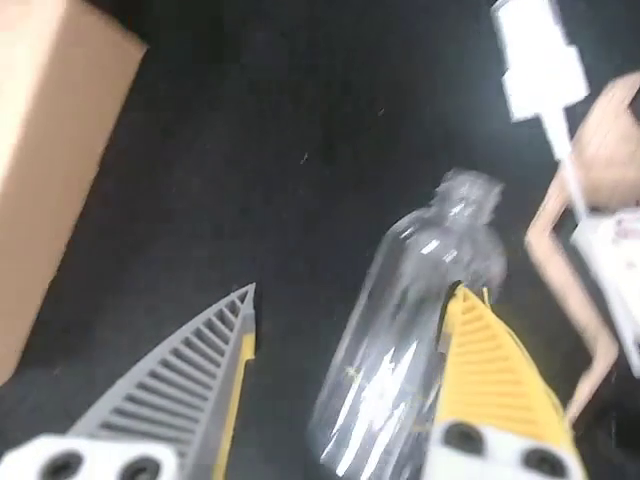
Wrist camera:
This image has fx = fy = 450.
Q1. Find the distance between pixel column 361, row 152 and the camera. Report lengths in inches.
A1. about 7.2 in

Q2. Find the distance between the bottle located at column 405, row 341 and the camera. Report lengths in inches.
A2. about 7.2 in

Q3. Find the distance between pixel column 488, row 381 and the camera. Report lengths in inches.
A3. about 3.7 in

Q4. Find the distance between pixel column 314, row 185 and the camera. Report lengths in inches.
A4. about 7.3 in

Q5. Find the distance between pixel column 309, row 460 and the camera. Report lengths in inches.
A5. about 7.9 in

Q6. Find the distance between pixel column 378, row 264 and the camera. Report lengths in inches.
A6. about 7.4 in

